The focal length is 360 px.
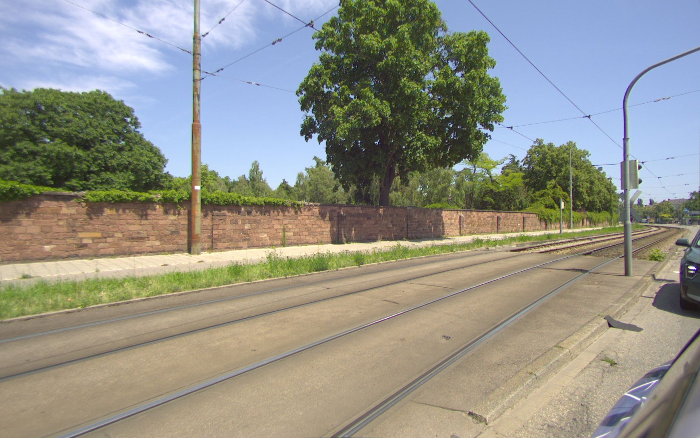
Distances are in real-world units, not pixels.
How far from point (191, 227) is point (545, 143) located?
264ft

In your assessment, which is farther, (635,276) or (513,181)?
(513,181)

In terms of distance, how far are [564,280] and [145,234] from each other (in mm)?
12703

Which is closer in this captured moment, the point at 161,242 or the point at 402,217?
the point at 161,242

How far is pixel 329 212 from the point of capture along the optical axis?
18525mm

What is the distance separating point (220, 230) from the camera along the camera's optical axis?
14.2 m

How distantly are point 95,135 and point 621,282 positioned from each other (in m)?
49.1

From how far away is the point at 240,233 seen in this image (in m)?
15.0

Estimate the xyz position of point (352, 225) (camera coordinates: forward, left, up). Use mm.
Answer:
(19694, -365, -542)

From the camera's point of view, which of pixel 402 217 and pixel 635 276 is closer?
pixel 635 276

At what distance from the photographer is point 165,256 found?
12.3 meters

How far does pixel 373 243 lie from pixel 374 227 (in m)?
1.96

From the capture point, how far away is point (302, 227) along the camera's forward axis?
56.6 feet

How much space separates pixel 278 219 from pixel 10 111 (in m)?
41.7

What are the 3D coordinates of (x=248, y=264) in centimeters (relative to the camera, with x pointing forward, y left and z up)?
(988, 263, -130)

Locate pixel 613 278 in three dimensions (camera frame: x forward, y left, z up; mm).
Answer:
(8818, -6541, -1486)

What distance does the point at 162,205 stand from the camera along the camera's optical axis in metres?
12.8

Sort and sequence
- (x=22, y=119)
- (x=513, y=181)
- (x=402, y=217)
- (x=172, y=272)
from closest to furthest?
(x=172, y=272), (x=402, y=217), (x=22, y=119), (x=513, y=181)

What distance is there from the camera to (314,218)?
17793 millimetres

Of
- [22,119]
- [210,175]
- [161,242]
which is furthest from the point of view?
[210,175]

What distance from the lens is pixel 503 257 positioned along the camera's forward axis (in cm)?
1440

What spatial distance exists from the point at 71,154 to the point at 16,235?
118 ft

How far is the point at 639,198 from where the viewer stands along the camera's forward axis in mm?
9399
